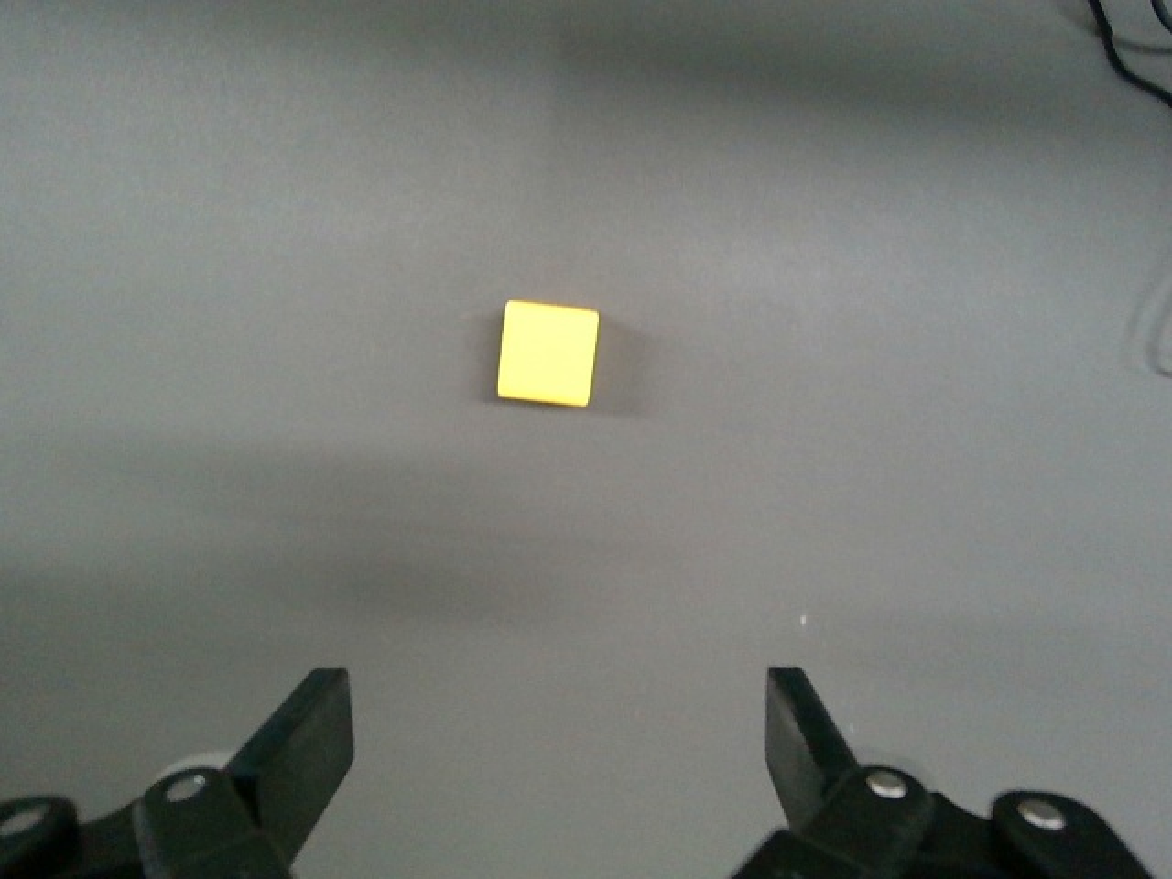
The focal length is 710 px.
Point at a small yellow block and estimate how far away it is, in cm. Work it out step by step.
Pixel: (546, 343)
Edge pixels: (542, 402), (553, 304)
Span in pixels = √((553 − 542)² + (402 − 304)²) = 99 px
Real span ≈ 5.2 cm
Distance from the camera = focal length × real span ÷ span in pixels = 710 × 5.2 ÷ 99 = 37.3 cm
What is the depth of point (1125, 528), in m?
0.447
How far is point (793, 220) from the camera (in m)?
0.413
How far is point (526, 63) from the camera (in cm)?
39.7
